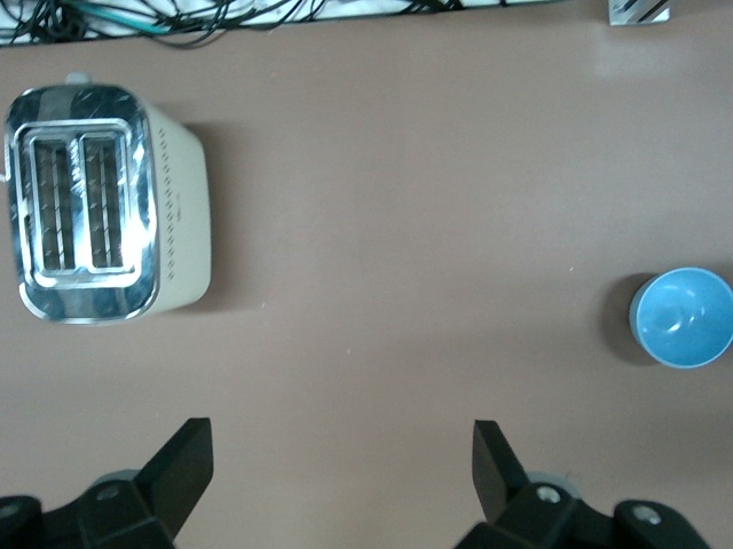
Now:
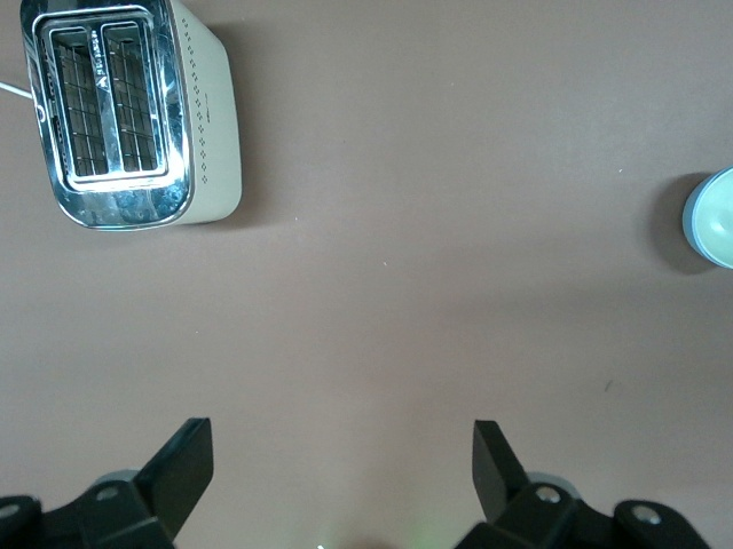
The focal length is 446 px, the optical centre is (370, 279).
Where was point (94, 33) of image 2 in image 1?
[74, 142]
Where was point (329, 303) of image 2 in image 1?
[292, 388]
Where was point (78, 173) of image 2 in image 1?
[46, 267]
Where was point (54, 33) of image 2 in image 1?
[35, 141]
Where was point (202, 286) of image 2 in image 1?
[166, 368]
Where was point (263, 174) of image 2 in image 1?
[233, 261]
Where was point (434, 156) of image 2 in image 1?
[397, 250]
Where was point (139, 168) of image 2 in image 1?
[107, 264]
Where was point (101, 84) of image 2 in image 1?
[75, 188]
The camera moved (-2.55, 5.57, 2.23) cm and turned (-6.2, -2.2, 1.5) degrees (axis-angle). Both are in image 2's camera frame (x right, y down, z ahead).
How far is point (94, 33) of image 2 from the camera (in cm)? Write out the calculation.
Match in image 1: (74, 142)
Lens distortion: small
With the camera's turn undone = (74, 142) rotated by (6.2, 2.2, -1.5) degrees = (83, 99)
Parallax in y = 99 - 33 = 66 px
Pixels from centre = 99 - 279 = -180 px
Depth = (focal length * move down - pixels from centre * move ahead) / parallax = (446 * 5.57 - (-180) * 2.23) / 66 = (2484.22 - (-401.4)) / 66 = 2885.62 / 66 = 43.7 cm
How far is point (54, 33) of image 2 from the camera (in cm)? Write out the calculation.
Match in image 1: (35, 141)
Lens distortion: small
With the camera's turn undone = (35, 141) rotated by (6.2, 2.2, -1.5) degrees = (45, 100)
Parallax in y = 100 - 33 = 67 px
Pixels from centre = 100 - 279 = -179 px
Depth = (focal length * move down - pixels from centre * move ahead) / parallax = (446 * 5.57 - (-179) * 2.23) / 67 = (2484.22 - (-399.17)) / 67 = 2883.39 / 67 = 43.0 cm
